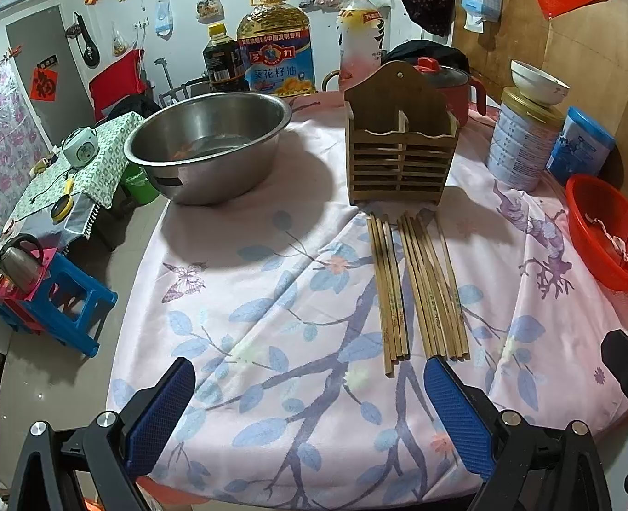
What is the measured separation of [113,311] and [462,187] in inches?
61.59

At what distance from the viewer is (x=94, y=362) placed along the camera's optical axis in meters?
1.02

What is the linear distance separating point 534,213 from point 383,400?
0.42 metres

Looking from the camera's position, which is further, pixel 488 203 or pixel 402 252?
pixel 488 203

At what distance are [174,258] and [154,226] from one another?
56.57 inches

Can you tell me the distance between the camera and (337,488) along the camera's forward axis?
188 mm

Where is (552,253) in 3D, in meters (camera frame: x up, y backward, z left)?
(0.014, -0.333, -0.380)

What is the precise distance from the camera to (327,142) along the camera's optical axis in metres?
0.53

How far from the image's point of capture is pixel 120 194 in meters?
1.61

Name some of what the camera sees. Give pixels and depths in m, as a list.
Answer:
- tablecloth [264,316]: 0.304 m
- wooden holder [400,151]: 0.335 m
- steel bowl [211,144]: 0.510 m

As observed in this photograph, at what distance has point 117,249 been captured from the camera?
4.790 ft

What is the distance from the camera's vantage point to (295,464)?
0.652ft

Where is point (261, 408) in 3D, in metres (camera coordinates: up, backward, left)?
(-0.146, -0.241, 0.051)

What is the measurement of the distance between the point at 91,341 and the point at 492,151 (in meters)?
1.68

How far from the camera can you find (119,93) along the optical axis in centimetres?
180.7

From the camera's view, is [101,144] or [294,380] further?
[101,144]

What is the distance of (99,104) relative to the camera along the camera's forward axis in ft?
5.99
